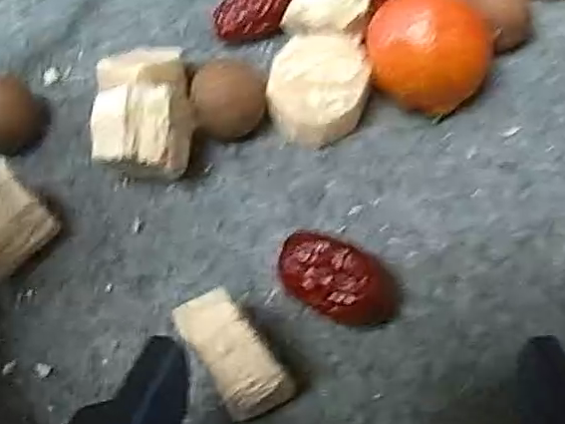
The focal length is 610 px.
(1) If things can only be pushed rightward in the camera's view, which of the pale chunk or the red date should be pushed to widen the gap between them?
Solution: the red date
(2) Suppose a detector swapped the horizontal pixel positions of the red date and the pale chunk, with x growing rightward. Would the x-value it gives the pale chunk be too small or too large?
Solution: too large
